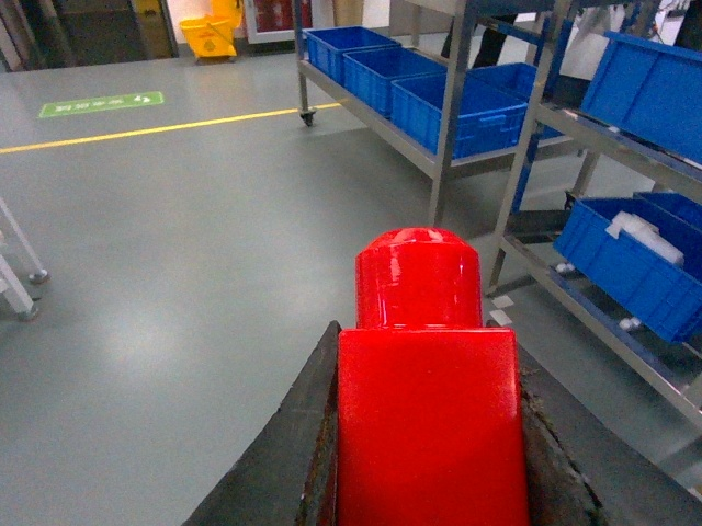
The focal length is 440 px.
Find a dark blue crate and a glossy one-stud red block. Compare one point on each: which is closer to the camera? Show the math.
Dark blue crate: pixel (661, 293), depth ≈ 104.9 cm
Glossy one-stud red block: pixel (432, 448), depth ≈ 7.2 cm
Comparison: 7.2 < 104.9
Answer: glossy one-stud red block
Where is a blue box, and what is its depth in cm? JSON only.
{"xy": [644, 88], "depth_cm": 93.0}
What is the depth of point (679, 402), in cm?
94.7
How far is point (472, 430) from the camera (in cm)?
7.3
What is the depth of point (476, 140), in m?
1.50
